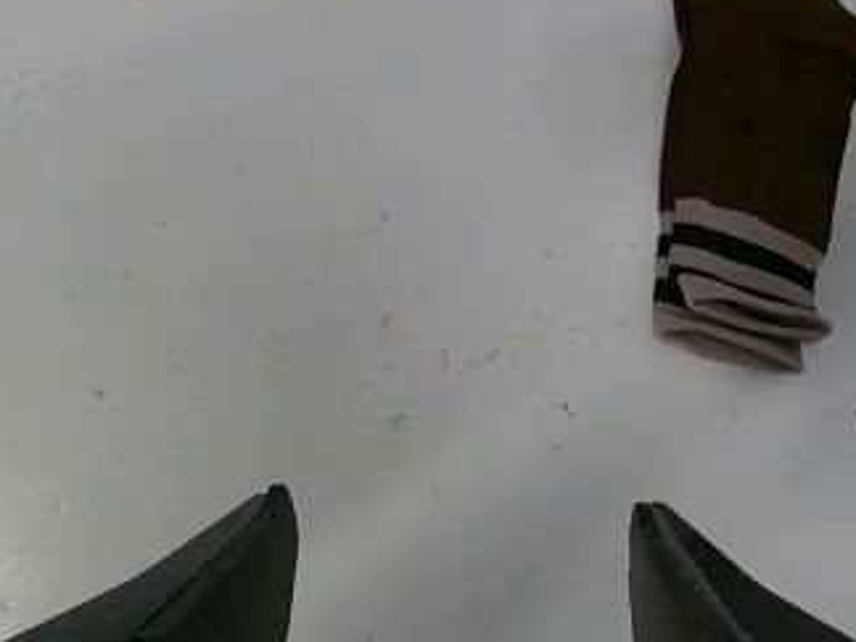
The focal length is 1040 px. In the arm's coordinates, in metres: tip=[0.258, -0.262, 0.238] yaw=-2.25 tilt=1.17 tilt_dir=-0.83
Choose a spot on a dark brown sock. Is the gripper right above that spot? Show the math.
Dark brown sock: at (778, 62)
Where the gripper would land: (266, 607)
Offset right in the picture ≈ 0.205 m
Offset up in the picture ≈ 0.245 m
Picture right, in the arm's axes = (cos(yaw), sin(yaw)) = (cos(-2.25), sin(-2.25)) = (-0.628, -0.778)
Picture up, in the arm's axes = (-sin(yaw), cos(yaw)) = (0.778, -0.628)
Move = offset right × picture right + offset up × picture up = 0.205 × (-0.628, -0.778) + 0.245 × (0.778, -0.628) = (0.062, -0.313) m
Target = tip + move = (0.258, -0.262) + (0.062, -0.313) = (0.320, -0.575) m
Distance to move = √(0.062² + (-0.313)²) = 0.319 m
Lined up (within 0.02 m)? 0.319 ≥ 0.02, so no
